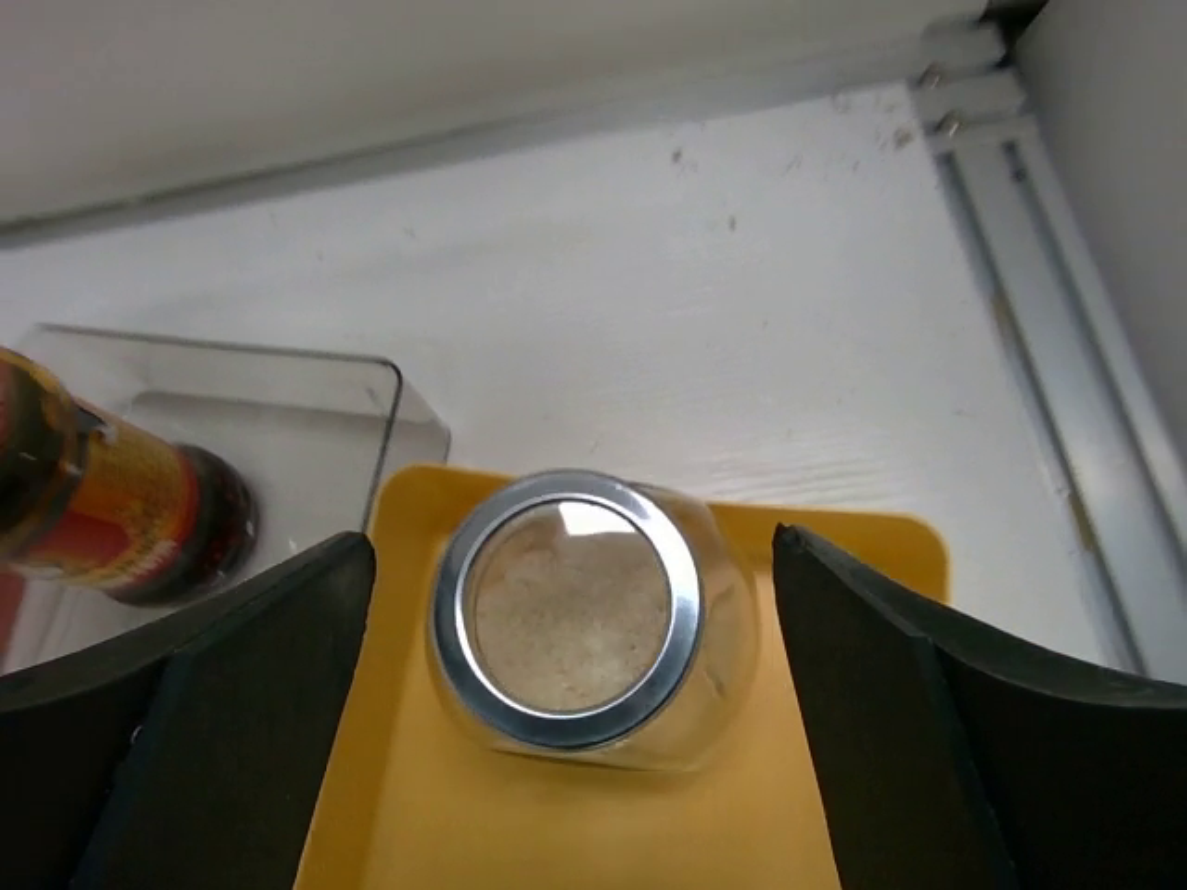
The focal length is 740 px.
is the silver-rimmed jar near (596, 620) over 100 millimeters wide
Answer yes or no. No
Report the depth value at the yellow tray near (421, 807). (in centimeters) 26.0 centimeters
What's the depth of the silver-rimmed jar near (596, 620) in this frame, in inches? 7.0 inches
